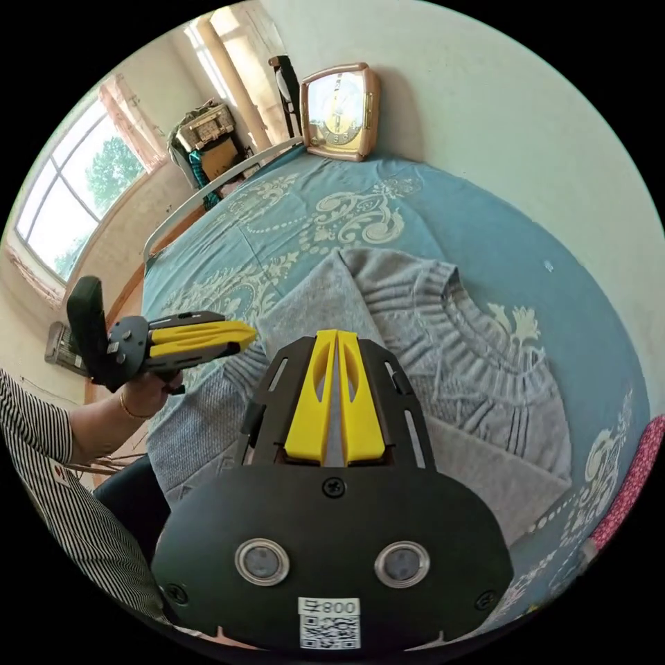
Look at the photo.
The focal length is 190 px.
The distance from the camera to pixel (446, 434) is 16.3 cm.
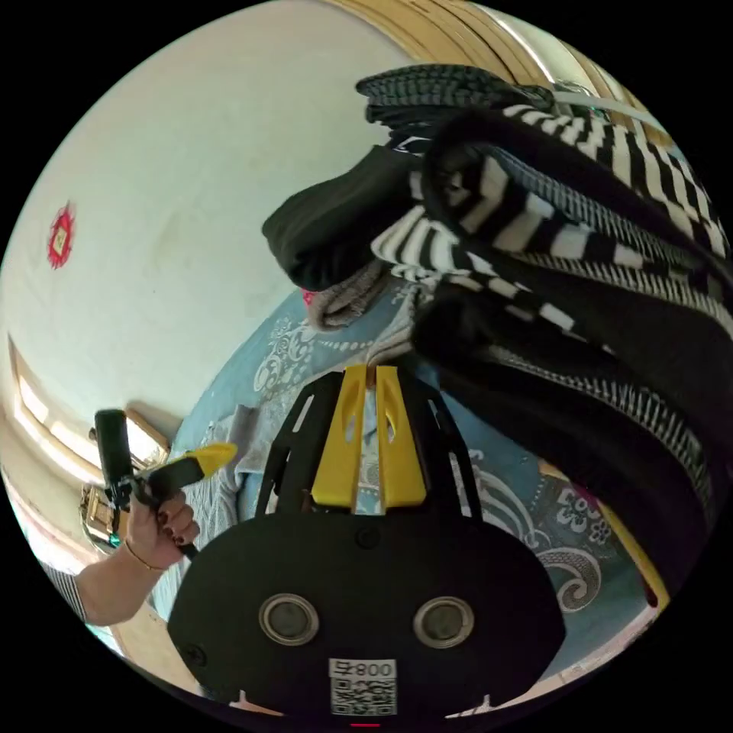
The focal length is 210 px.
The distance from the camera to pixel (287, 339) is 40.1 cm.
